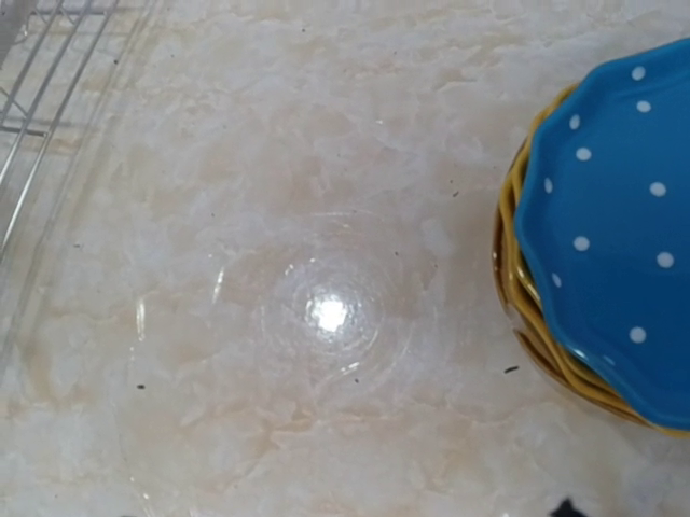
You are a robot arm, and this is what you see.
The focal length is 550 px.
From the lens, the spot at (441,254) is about 308 mm away.
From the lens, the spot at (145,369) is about 321 mm away.
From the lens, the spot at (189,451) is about 302 mm away.
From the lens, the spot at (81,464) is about 312 mm away.
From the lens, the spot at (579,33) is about 331 mm away.
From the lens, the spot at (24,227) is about 370 mm away.
